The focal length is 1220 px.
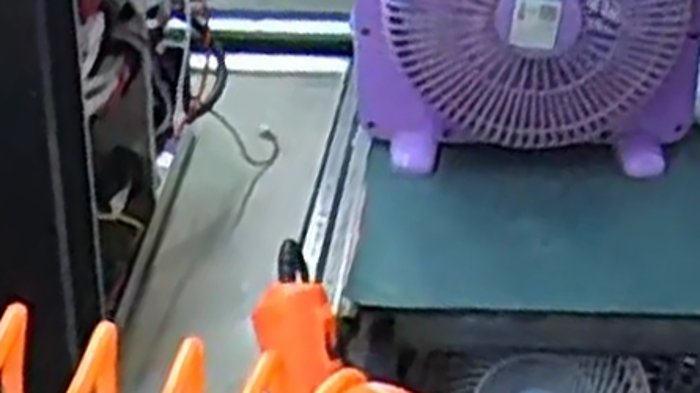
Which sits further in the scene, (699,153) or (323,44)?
(323,44)

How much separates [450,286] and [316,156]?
0.282 meters

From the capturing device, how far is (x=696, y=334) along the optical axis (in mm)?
893

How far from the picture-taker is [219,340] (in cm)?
93.7

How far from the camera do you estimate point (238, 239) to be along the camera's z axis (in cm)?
106.5

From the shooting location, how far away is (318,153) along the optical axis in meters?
1.144

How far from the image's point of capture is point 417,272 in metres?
0.910

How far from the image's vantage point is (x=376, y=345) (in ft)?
3.024

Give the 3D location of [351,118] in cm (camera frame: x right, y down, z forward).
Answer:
(0.2, -7.0, 109.6)

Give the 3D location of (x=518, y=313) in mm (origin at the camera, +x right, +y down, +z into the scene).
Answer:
(124, 87, 899)

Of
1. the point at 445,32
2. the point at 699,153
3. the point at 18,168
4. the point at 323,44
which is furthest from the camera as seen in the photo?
the point at 323,44

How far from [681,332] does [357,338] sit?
0.791 ft

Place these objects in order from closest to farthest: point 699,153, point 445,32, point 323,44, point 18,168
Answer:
point 18,168 < point 445,32 < point 699,153 < point 323,44

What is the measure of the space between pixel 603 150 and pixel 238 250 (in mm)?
328

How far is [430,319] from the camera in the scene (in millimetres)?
904

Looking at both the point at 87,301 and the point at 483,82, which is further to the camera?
the point at 483,82

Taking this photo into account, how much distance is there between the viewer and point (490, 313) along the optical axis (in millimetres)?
900

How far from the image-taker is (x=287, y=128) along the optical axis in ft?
3.920

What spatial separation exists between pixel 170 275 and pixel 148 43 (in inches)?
7.41

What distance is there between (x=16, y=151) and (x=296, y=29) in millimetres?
855

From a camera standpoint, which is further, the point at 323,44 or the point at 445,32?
the point at 323,44

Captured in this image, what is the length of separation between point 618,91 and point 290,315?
0.446 meters

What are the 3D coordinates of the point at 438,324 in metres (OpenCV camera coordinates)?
(0.066, 0.095, 0.908)
